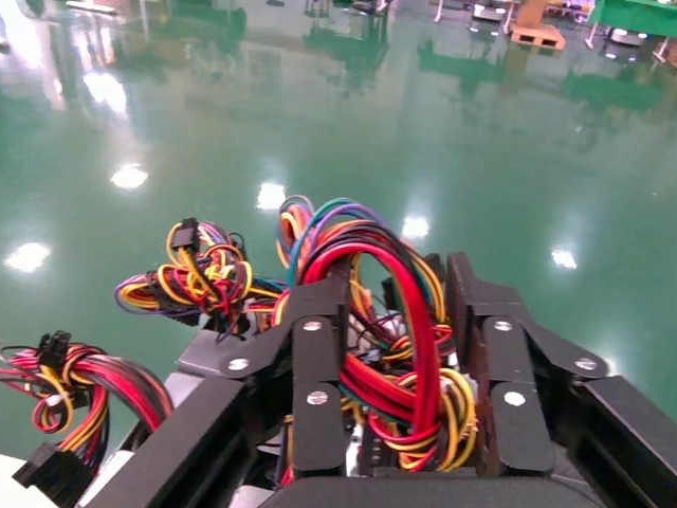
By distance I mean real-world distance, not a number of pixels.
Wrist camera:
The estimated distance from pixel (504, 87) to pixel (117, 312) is 3.26 metres.
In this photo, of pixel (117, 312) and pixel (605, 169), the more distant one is pixel (605, 169).
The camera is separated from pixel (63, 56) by 3.29 metres.
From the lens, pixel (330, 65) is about 3.64 metres away.
